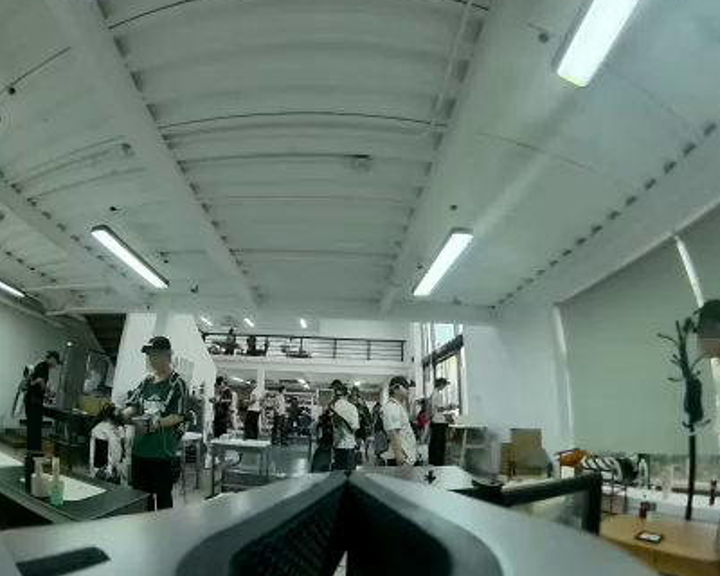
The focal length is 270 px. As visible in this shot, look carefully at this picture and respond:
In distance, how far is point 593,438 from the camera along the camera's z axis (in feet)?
6.810

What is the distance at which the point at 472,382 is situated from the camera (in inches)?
166.02

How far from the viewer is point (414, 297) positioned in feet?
12.230

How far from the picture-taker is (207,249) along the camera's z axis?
8.009ft

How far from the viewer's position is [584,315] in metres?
2.561

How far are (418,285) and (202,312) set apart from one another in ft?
9.505

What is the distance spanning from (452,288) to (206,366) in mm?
3856

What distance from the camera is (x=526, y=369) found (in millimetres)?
3120

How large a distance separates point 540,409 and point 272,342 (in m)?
3.966

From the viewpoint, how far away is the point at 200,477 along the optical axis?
2645mm

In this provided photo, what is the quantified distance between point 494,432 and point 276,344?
12.096 feet

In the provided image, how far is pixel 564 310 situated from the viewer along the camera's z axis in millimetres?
2850

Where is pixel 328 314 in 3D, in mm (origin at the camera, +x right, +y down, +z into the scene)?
(-432, 352, 3709)

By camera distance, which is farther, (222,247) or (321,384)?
(321,384)

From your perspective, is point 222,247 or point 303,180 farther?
point 222,247

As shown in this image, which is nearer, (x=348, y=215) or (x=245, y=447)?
(x=348, y=215)

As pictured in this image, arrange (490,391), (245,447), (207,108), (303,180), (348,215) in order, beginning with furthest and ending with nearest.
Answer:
(490,391) → (245,447) → (348,215) → (303,180) → (207,108)

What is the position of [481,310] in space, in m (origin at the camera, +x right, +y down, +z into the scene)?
(1.839, 0.300, 3.937)

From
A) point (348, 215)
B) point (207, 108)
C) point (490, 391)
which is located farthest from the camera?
point (490, 391)

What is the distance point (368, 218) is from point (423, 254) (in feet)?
2.406

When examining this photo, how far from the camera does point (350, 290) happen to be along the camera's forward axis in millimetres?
3557

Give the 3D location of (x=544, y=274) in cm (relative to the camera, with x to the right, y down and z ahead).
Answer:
(221.8, -23.1, 298.1)

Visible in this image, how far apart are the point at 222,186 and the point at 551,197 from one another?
2532 mm
